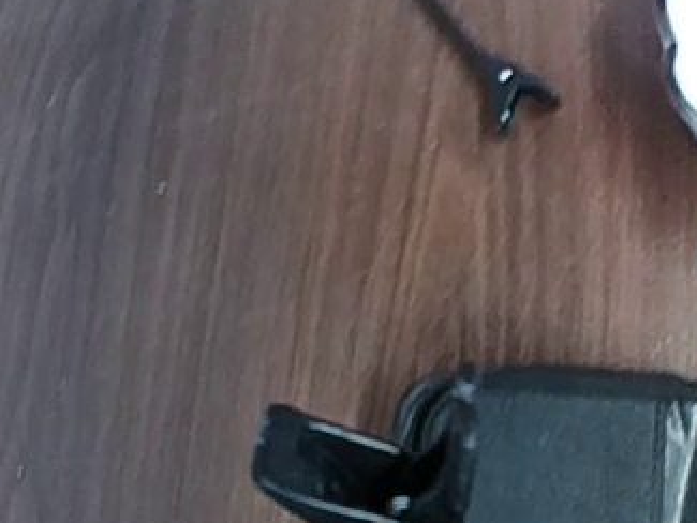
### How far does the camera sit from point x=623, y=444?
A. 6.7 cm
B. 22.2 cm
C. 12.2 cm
B

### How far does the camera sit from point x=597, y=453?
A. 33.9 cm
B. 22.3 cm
B

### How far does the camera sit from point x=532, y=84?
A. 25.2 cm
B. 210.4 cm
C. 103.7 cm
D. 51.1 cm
A

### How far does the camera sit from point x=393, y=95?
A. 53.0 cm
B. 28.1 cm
B

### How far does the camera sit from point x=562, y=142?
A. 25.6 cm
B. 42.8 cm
A

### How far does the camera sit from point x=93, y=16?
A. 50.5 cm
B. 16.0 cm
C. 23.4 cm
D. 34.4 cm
D

